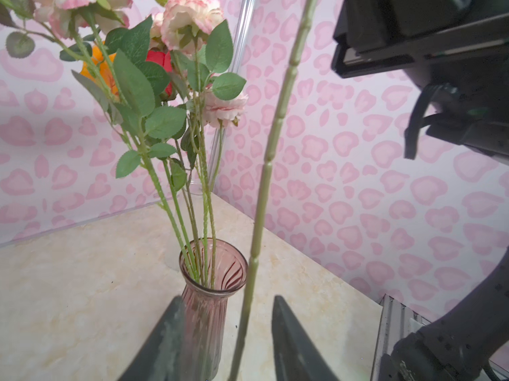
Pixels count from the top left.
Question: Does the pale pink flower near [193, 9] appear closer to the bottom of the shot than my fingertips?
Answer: No.

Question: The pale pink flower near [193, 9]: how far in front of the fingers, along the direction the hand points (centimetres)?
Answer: Approx. 23.8 cm.

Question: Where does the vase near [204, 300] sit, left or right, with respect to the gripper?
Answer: Left.

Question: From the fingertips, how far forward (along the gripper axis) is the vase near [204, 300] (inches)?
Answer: Approx. 5.4 in.

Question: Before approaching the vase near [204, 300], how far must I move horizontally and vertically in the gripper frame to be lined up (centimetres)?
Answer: Left: 2.6 cm, then down: 17.6 cm.

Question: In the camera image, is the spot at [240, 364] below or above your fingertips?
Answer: Below.

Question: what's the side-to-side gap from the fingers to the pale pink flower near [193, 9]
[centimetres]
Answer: Left: 3.2 cm.

